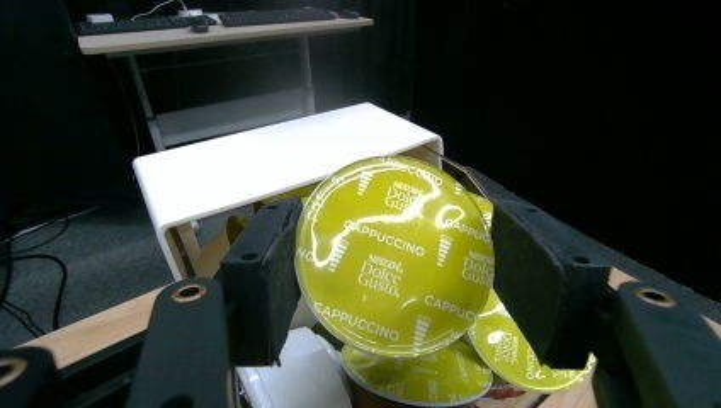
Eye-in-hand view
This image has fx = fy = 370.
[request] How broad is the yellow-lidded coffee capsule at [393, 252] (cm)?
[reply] about 4.6 cm
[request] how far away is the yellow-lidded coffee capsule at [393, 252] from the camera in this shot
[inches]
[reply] about 3.2 in
